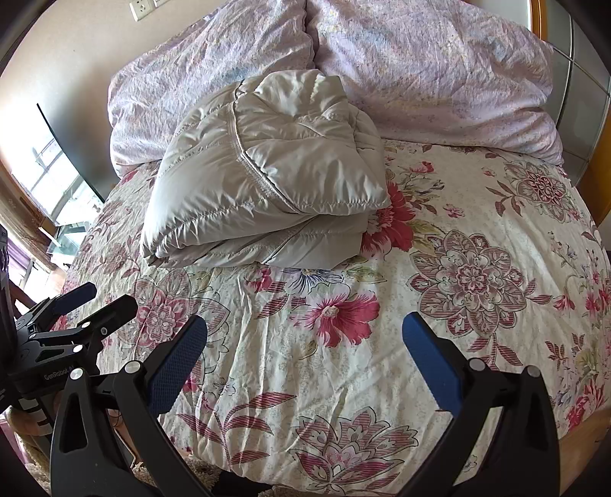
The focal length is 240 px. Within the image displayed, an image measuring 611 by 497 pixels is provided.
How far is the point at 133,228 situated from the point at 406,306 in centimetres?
46.8

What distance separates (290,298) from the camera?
237 mm

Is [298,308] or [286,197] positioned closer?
[286,197]

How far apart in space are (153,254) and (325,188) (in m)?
0.216

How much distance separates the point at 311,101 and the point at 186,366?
11.23 inches

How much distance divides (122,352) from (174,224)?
0.214 metres

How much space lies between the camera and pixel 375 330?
20.3 centimetres

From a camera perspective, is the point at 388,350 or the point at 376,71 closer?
the point at 388,350

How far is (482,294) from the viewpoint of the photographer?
19.4 cm

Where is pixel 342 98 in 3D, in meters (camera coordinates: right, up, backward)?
(0.048, 0.188, -0.247)

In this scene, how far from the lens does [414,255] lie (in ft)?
0.777

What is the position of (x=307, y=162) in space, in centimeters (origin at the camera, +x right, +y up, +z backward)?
(0.3, 7.2, -18.6)

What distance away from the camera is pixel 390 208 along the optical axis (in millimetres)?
277

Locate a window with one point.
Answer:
(57, 184)

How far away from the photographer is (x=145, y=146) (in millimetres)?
452

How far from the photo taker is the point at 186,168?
211 mm

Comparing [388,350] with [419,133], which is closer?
[388,350]

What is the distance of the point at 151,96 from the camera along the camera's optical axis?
1.299 feet
